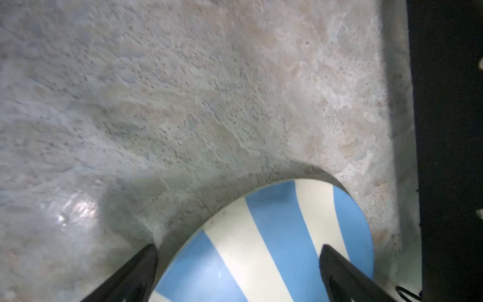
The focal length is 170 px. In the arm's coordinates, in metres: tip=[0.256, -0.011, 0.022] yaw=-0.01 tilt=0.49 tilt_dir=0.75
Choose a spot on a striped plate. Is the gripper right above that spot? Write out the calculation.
Striped plate: at (274, 235)
Where the gripper would land: (229, 239)
Gap right in the picture ~ 0.032 m
Gap up in the picture ~ -0.005 m, after correcting for the viewing angle (in raw pixels, the point is above the landing spot)
Picture right, in the arm's axes = (cos(yaw), sin(yaw)) = (cos(-0.01), sin(-0.01)) = (1.000, -0.010)
Picture up, in the arm's axes = (-sin(yaw), cos(yaw)) = (0.010, 1.000)
Move = gap right * picture right + gap up * picture up = 0.032 * (1.000, -0.010) + (-0.005) * (0.010, 1.000) = (0.032, -0.005) m
Goal = tip + move = (0.256, -0.011) + (0.032, -0.005) = (0.288, -0.016) m
Length of the move = sqrt(0.032**2 + (-0.005)**2) = 0.032 m
Lined up (within 0.02 m)? 0.032 >= 0.02, so no
